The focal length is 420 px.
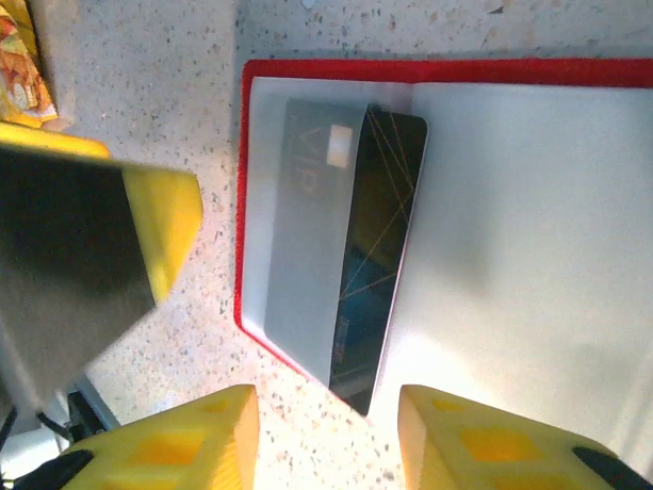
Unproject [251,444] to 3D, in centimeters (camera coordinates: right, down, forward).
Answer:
(-1.5, 4.1, 8.5)

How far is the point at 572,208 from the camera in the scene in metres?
0.082

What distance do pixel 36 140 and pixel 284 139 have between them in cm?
11.4

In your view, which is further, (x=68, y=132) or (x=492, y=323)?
(x=68, y=132)

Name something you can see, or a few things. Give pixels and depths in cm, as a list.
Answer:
- card holder (534, 237): 8.7 cm
- dark card (379, 259): 11.7 cm

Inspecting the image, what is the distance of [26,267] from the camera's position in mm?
82

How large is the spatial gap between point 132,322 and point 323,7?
0.350 feet

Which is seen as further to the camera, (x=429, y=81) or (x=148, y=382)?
(x=148, y=382)

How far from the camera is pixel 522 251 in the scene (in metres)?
0.090

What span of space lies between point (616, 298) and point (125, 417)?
1.125ft

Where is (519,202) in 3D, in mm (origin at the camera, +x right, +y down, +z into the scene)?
(41, -9, 89)

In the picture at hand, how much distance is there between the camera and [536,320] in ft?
0.301

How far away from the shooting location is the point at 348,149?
11.9 centimetres

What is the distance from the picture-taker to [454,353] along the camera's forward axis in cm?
10.6

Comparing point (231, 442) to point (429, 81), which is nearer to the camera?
point (231, 442)

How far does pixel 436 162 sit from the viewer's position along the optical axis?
0.332ft

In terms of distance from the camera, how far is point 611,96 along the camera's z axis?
78 mm

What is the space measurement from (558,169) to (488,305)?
3.4cm
